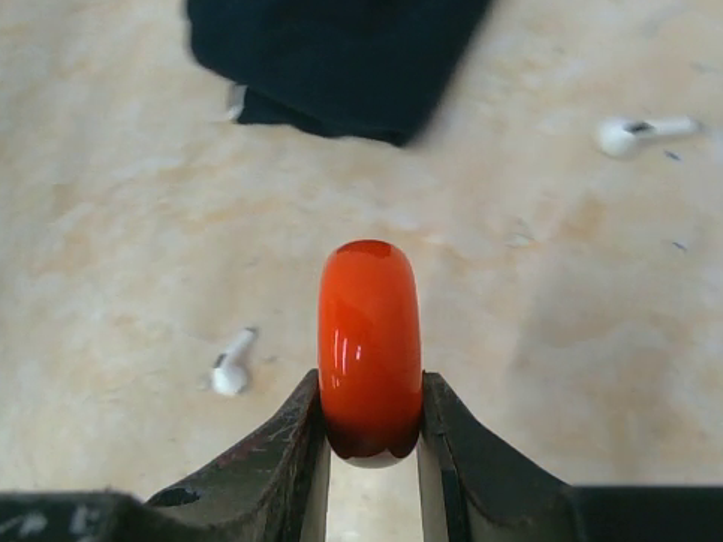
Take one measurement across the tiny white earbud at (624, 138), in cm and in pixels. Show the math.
Actual span ≈ 3.0 cm
Edge pixels: (595, 139), (678, 137)
Span in the image = √((678 − 595)² + (139 − 137)²) = 83 px
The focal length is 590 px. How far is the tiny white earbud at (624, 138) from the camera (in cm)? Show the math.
Depth = focal length × actual span ÷ span in the image = 590 × 3.0 ÷ 83 = 21.3 cm
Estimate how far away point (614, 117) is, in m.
0.23
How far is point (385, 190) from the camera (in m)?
0.27
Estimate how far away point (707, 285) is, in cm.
19.7
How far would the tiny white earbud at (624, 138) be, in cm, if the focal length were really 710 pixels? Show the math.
Depth = focal length × actual span ÷ span in the image = 710 × 3.0 ÷ 83 = 25.7 cm
